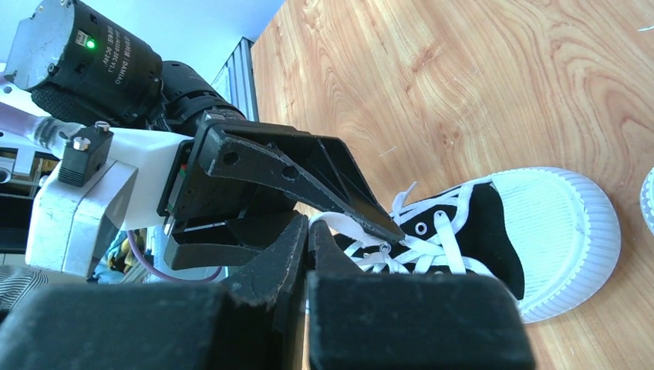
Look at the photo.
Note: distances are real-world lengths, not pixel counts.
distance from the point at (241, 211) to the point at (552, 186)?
~185 mm.
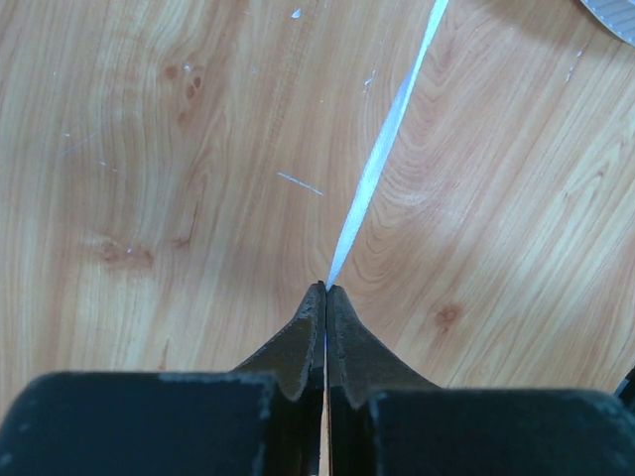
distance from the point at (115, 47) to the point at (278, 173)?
~85 mm.
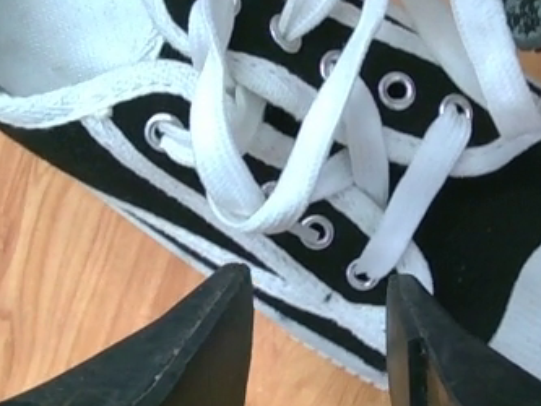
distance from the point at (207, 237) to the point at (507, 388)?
~106 mm.
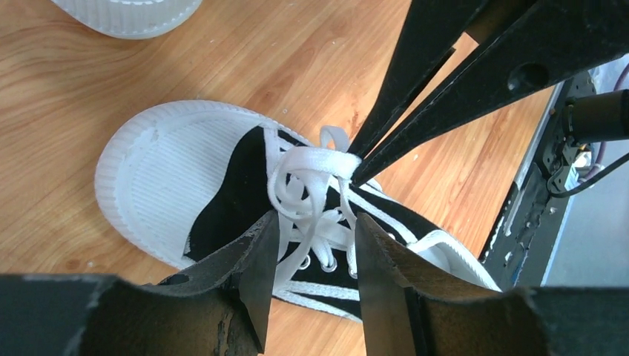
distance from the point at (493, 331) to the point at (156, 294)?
~43 mm.
